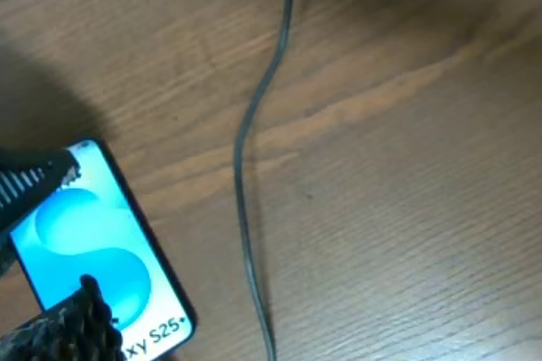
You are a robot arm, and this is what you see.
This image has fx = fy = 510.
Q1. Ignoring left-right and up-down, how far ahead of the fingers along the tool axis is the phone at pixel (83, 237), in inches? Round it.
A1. 8 in.

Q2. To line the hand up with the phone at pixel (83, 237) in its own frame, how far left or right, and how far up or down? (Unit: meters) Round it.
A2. 0.18 m to the left; 0.13 m down.

